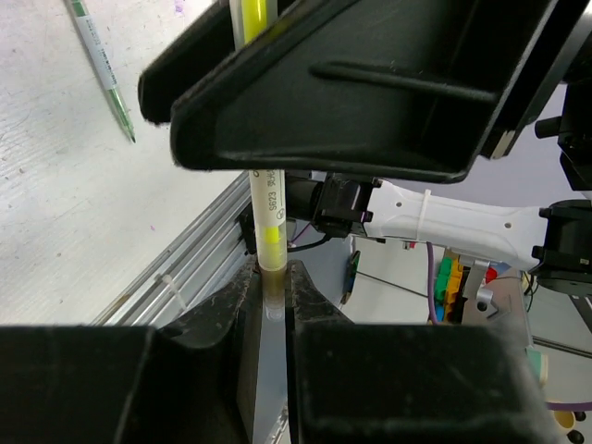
The spot at pixel [363, 117] is less than 4 centimeters from camera, true?
1) No
2) Yes
1)
Need to know the nearer one: the spot at pixel [132, 281] or the spot at pixel [548, 169].
1) the spot at pixel [132, 281]
2) the spot at pixel [548, 169]
1)
Which is closest to the camera between the spot at pixel [314, 388] and the spot at pixel [184, 185]?
1) the spot at pixel [184, 185]
2) the spot at pixel [314, 388]
2)
Between the spot at pixel [304, 202] and the spot at pixel [187, 17], what's closest to the camera?
1) the spot at pixel [187, 17]
2) the spot at pixel [304, 202]
1)
Using depth, how far is the spot at pixel [304, 202] from the spot at pixel [132, 281]?
1) 12.7 centimeters
2) 25.5 centimeters
2)
Estimate the true distance between the spot at pixel [363, 117] and the spot at pixel [548, 169].
1) 125.7 centimeters
2) 66.8 centimeters
2)
Distance from the spot at pixel [314, 388] to the spot at pixel [184, 185]?
1) 18.4 centimeters
2) 70.7 centimeters
3) 9.4 centimeters
4) 36.1 centimeters
4)
